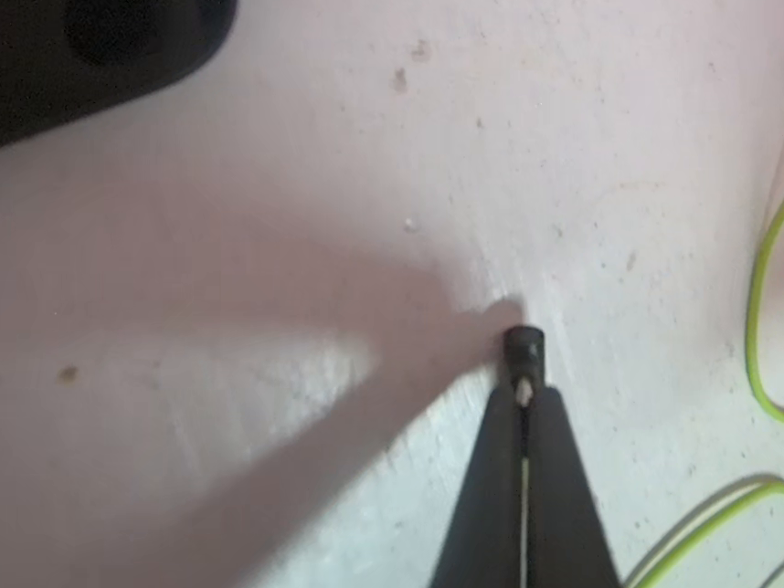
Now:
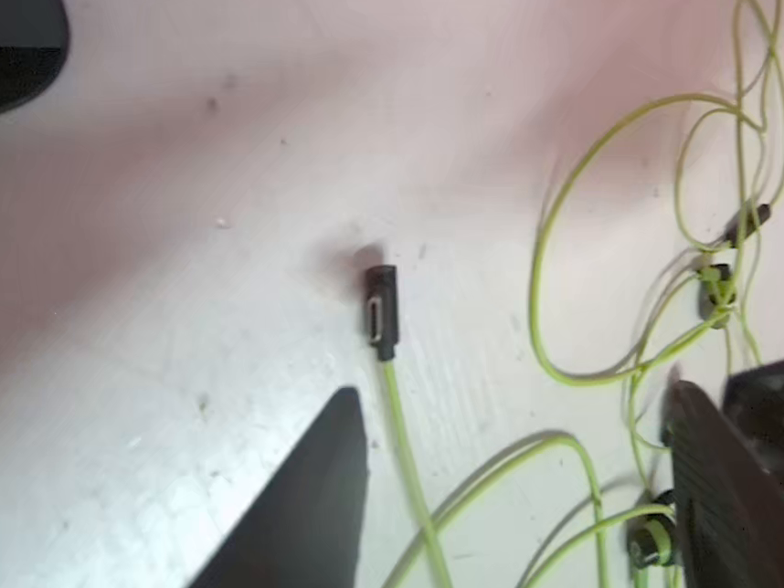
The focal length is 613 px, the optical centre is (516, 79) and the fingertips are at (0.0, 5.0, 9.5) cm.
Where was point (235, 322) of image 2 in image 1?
[423, 347]
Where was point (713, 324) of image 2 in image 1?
out of view
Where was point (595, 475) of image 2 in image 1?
out of view
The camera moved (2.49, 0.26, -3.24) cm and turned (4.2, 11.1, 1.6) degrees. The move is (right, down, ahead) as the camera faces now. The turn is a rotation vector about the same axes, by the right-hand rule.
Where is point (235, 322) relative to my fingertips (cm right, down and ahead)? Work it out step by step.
In image 1: (423, 347)
Lens distortion: small
Without the rotation = (423, 347) rotated by (-4.2, -11.1, -1.6) degrees = (299, 422)
Disparity in y = 422 - 322 = 100 px
Pixels from centre = 422 - 79 = 343 px
Depth = (focal length * move down - pixels from centre * move ahead) / disparity = (613 * 0.26 - 343 * (-3.24)) / 100 = (159.38 - (-1111.32)) / 100 = 1270.7 / 100 = 12.7 cm
Right of the camera ≈ -5.8 cm
Down from the camera ≈ 4.7 cm
From the fingertips = (right, down, depth) - fingertips = (-5.8, 4.7, 12.7) - (0.0, 5.0, 9.5) = (-5.8, -0.3, 3.2) cm
Between the fingers? no
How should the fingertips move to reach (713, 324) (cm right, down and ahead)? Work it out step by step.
In image 1: out of view, so can't triangulate
Depth ≈ 25.2 cm
Right of the camera ≈ 8.1 cm
Down from the camera ≈ 9.4 cm
From the fingertips = (right, down, depth) - fingertips = (8.1, 9.4, 25.2) - (0.0, 5.0, 9.5) = (8.1, 4.4, 15.7) cm
Between the fingers? no
